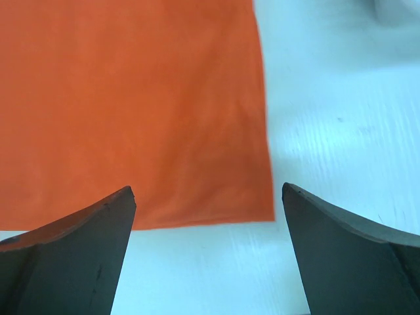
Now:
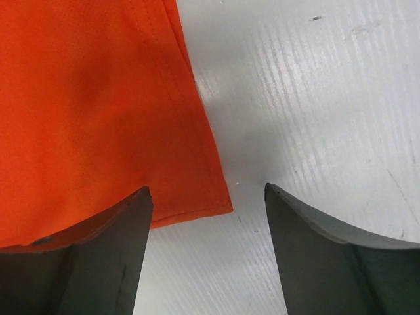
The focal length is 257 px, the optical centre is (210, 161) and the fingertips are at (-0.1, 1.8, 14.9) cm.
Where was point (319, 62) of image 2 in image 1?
[340, 142]
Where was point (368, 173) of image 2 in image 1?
[365, 212]
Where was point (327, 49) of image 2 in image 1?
[344, 136]
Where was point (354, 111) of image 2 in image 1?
[357, 174]
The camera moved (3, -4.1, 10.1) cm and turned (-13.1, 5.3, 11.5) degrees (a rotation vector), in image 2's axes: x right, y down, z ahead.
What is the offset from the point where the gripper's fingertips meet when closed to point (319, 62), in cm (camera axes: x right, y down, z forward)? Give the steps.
Same point in image 1: (340, 142)
Lens distortion: small, but the shift is too small to rely on once the turn is undone
Estimated depth ≈ 13.4 cm
Right of the camera = (x − centre x) × depth ÷ focal length = (319 − 210) × 13.4 ÷ 257 = 5.7 cm
Down from the camera = (y − centre y) × depth ÷ focal length = (62 − 161) × 13.4 ÷ 257 = -5.2 cm
Offset = (right, down, depth) − fingertips = (5.7, -5.2, 13.4) − (-0.1, 1.8, 14.9) = (5.8, -7.0, -1.5) cm
Between the fingers? no
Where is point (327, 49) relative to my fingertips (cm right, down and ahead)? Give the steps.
Same point in image 1: (344, 136)
Lens distortion: small
Without the rotation = (344, 136) rotated by (13.1, -5.3, -11.5) degrees = (309, 52)
Disparity in x = 309 − 327 = -18 px
Pixels from centre = 309 − 210 = 99 px
Depth = (focal length × move right − pixels from centre × move ahead) ÷ disparity = (257 × 3 − 99 × 10.1) ÷ (-18) = (771 − 999.9) ÷ (-18) = -228.9 ÷ (-18) = 12.7 cm
Right of the camera = (x − centre x) × depth ÷ focal length = (327 − 210) × 12.7 ÷ 257 = 5.8 cm
Down from the camera = (y − centre y) × depth ÷ focal length = (49 − 161) × 12.7 ÷ 257 = -5.5 cm
Offset = (right, down, depth) − fingertips = (5.8, -5.5, 12.7) − (-0.1, 1.8, 14.9) = (5.9, -7.3, -2.2) cm
Between the fingers? no
